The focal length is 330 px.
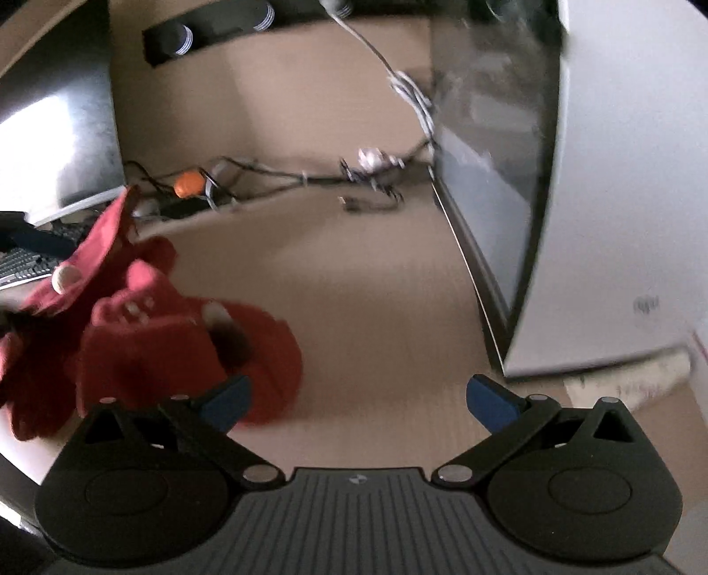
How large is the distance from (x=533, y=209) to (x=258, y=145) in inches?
19.84

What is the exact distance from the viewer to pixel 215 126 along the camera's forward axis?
0.506 m

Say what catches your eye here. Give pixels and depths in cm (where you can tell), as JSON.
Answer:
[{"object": "keyboard", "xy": [27, 261]}, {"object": "white cabinet", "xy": [620, 199], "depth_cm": 12.6}, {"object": "tan desk", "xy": [354, 274], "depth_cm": 34.4}]

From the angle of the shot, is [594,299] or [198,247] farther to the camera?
[198,247]

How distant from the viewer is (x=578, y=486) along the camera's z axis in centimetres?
4.5

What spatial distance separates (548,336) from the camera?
0.615ft

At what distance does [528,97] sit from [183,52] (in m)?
0.558

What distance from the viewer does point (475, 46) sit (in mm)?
204

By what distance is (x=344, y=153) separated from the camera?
53.0 cm

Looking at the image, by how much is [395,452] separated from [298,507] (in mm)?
157

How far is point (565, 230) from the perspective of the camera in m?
0.143

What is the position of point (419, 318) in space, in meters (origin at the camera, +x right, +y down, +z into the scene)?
(0.058, 0.017, 0.282)

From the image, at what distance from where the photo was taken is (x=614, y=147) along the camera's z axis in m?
0.111

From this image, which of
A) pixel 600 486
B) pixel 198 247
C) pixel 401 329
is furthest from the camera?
pixel 198 247

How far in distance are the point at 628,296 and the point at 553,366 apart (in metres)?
0.074

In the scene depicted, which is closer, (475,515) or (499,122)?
(475,515)

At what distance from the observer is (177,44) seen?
38.4 centimetres

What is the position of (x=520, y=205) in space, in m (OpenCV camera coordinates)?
(0.102, -0.056, 0.177)
